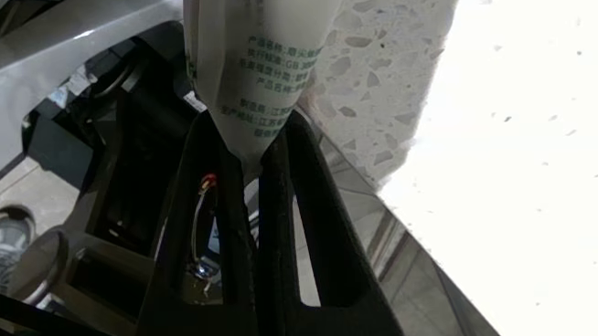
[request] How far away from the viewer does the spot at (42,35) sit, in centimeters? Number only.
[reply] 74.9
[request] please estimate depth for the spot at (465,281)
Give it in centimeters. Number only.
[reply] 18.2
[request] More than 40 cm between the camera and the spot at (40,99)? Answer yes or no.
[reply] yes
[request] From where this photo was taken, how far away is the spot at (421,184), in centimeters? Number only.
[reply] 15.1
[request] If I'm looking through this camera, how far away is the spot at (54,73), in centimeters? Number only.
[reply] 79.2
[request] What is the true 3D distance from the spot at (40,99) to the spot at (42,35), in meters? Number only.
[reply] 0.116
